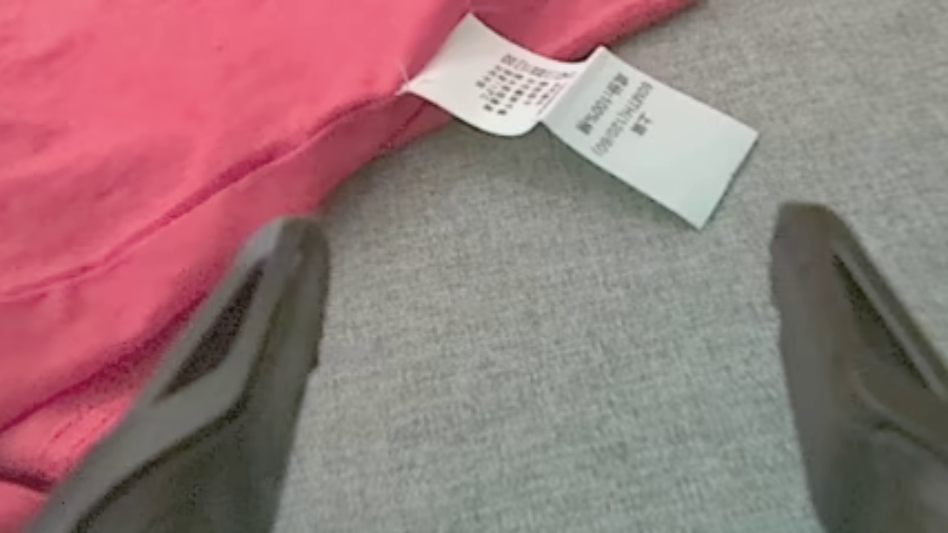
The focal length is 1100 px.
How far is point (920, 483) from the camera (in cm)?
7.7
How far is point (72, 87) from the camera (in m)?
0.22
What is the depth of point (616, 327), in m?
0.18
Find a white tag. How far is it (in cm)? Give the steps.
Pixel: (613, 112)
Edge pixels: (444, 44), (734, 175)
Apparent size = √((734 − 444)² + (175 − 44)²) = 318 px
Real size ≈ 6.1 cm
Depth = focal length × real size / apparent size = 1100 × 6.1 / 318 = 21.1 cm
